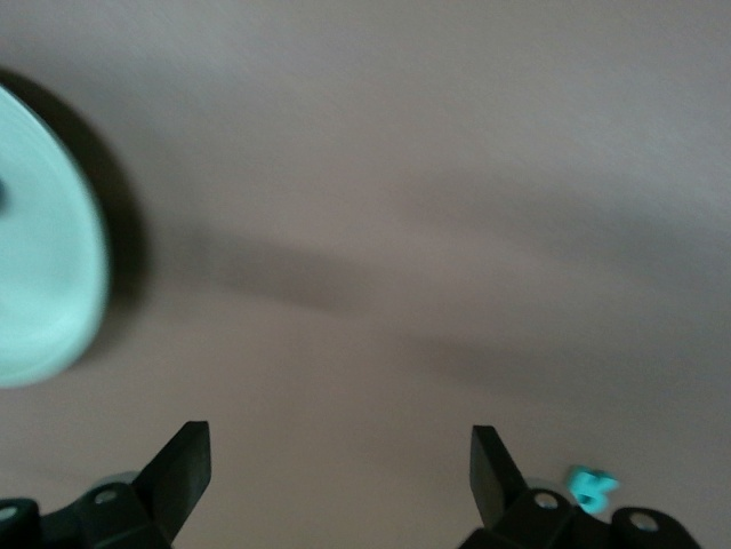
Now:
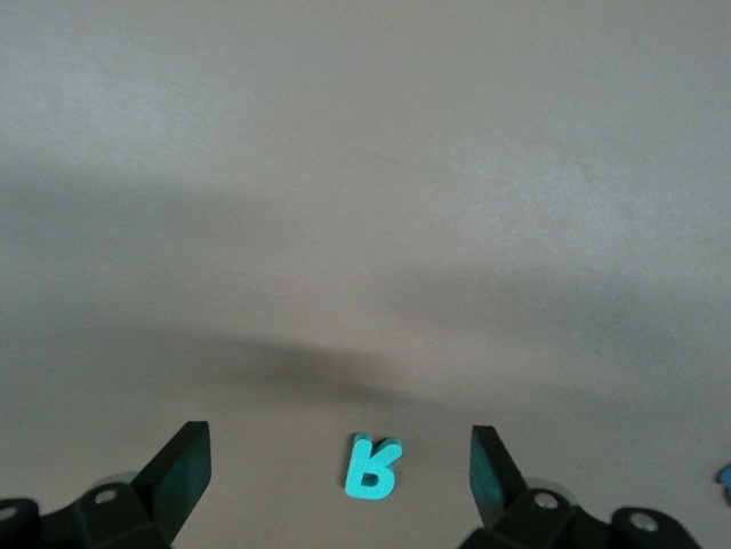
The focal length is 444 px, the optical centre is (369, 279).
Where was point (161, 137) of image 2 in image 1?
[476, 254]
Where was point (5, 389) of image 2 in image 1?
[327, 418]
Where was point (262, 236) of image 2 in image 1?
[539, 329]
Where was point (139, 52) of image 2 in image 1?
[471, 190]
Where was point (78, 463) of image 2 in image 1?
[370, 469]
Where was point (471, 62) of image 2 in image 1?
out of view
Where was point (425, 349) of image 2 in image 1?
[645, 415]
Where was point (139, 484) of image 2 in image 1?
on the gripper
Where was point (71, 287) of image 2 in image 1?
[387, 355]
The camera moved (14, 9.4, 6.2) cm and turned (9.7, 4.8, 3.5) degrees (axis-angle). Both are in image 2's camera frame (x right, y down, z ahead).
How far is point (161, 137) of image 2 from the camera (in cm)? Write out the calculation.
Same point in image 1: (476, 254)
Lens distortion: small
Without the rotation = (476, 254) rotated by (-9.7, -4.8, -3.5) degrees = (438, 324)
Parallax in x = 438 - 161 = 277 px
Pixels from centre = 438 - 369 = 69 px
Depth = (focal length * move right - pixels from centre * move ahead) / parallax = (444 * 14 - 69 * 6.2) / 277 = (6216 - 427.8) / 277 = 5788.2 / 277 = 20.9 cm
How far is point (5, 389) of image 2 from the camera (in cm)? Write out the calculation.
Same point in image 1: (327, 418)
Lens distortion: small
Without the rotation = (327, 418) rotated by (-9.7, -4.8, -3.5) degrees = (296, 512)
Parallax in x = 296 - 5 = 291 px
Pixels from centre = 296 - 369 = -73 px
Depth = (focal length * move right - pixels from centre * move ahead) / parallax = (444 * 14 - (-73) * 6.2) / 291 = (6216 - (-452.6)) / 291 = 6668.6 / 291 = 22.9 cm
